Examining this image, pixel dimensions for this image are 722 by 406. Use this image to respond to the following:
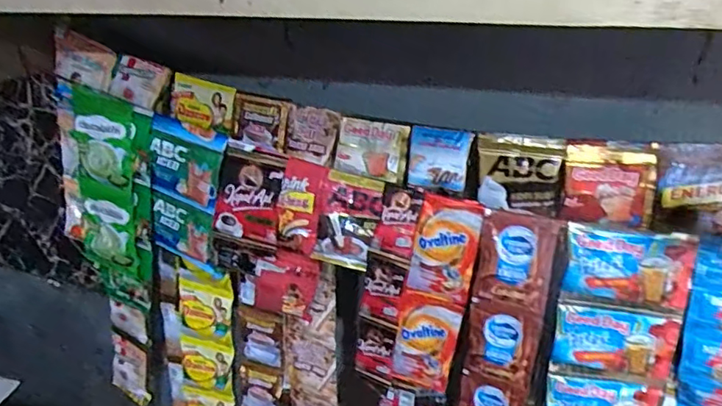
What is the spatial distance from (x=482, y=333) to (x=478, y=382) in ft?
0.240

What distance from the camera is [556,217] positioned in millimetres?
583

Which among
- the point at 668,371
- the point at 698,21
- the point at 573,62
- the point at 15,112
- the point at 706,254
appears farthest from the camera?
the point at 15,112

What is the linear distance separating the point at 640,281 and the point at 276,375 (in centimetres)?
51.3

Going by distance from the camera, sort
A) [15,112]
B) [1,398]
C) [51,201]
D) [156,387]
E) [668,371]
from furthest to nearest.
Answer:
[156,387], [51,201], [15,112], [1,398], [668,371]

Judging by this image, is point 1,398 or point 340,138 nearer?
point 340,138

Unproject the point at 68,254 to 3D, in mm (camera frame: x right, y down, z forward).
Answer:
(-534, 95, 1021)

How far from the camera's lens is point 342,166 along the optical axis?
640 mm

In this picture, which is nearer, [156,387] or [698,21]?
[698,21]

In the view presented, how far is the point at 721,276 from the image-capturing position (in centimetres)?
52.5

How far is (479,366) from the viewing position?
642 millimetres

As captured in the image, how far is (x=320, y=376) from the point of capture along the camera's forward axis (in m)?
0.793

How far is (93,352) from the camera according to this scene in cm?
113.5

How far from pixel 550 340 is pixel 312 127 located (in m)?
0.352

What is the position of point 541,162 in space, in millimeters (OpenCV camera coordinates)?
(186, -42, 576)

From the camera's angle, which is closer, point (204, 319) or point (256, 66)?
point (256, 66)

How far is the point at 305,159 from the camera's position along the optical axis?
654 mm

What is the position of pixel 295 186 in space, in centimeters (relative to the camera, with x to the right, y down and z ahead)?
(-7.5, -1.9, 63.8)

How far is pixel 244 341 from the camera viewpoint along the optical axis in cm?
81.0

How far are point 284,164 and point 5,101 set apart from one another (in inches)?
21.12

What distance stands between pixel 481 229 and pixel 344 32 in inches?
10.10

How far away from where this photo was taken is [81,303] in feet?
3.525

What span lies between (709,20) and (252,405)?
0.755m
